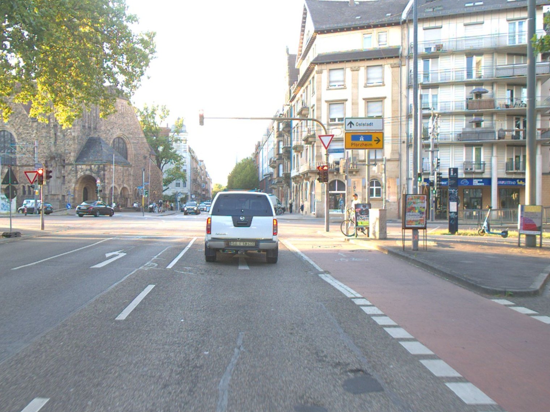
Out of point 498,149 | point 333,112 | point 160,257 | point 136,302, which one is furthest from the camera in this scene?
point 333,112

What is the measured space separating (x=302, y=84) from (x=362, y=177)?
55.4 feet

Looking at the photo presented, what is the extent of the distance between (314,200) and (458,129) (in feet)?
55.7

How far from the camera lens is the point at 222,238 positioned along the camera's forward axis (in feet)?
46.3

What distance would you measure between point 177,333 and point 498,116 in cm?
5493

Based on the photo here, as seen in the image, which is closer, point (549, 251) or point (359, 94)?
point (549, 251)

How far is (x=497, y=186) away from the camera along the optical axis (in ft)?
193

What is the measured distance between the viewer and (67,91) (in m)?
34.2

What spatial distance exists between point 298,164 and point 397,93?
816 inches

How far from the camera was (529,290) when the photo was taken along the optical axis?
9792mm

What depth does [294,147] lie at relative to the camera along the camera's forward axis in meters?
73.5

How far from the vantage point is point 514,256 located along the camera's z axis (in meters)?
15.1

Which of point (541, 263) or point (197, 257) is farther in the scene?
point (197, 257)

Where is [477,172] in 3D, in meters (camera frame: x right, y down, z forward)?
(19.21, -3.06, 56.15)

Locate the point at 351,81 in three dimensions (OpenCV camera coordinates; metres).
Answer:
(7.82, -12.16, 59.79)

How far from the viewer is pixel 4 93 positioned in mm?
33079

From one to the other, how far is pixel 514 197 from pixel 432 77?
14.6 meters

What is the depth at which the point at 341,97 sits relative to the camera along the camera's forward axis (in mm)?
60083

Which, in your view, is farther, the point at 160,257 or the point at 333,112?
the point at 333,112

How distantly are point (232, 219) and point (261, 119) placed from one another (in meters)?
16.6

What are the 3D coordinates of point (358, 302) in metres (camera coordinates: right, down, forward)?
(1.28, 1.41, 8.95)

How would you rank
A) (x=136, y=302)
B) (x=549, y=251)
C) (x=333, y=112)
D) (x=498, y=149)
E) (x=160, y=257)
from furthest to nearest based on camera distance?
(x=333, y=112) → (x=498, y=149) → (x=549, y=251) → (x=160, y=257) → (x=136, y=302)

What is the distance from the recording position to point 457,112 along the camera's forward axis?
55.9 m
